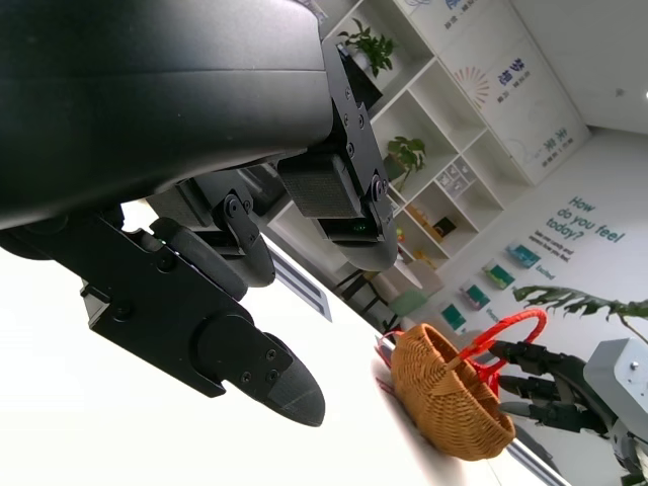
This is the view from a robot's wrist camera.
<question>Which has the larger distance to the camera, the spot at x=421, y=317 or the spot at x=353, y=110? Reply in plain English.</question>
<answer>That's the spot at x=421, y=317.</answer>
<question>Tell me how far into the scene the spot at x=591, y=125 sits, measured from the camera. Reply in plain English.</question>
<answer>The camera is 12.0 ft from the spot at x=591, y=125.</answer>
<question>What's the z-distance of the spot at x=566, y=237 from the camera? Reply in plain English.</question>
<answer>Depth: 10.7 ft.</answer>
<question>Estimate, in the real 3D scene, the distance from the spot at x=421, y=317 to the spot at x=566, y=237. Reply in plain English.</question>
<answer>The distance is about 4.8 ft.</answer>
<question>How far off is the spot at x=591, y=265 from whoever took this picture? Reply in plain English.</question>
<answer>The depth is 9.6 ft.</answer>
